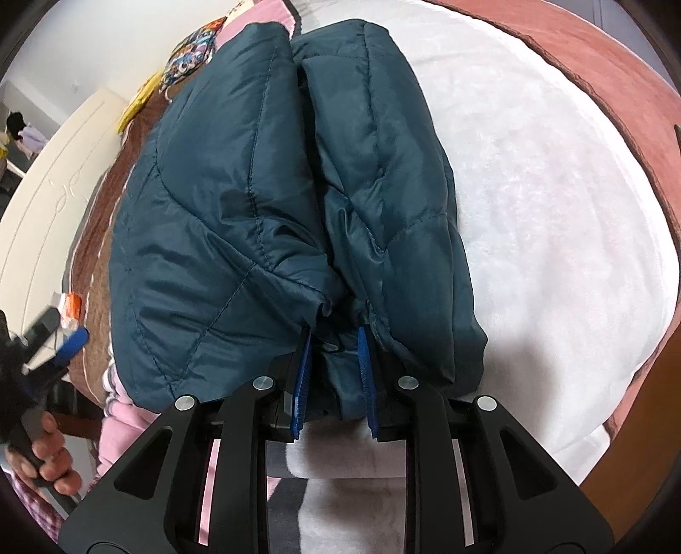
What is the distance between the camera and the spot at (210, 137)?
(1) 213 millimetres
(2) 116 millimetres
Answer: 2
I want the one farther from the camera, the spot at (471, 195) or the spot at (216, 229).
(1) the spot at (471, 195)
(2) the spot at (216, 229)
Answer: 1
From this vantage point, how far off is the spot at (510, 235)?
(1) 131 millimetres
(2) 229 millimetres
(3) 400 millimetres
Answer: 1
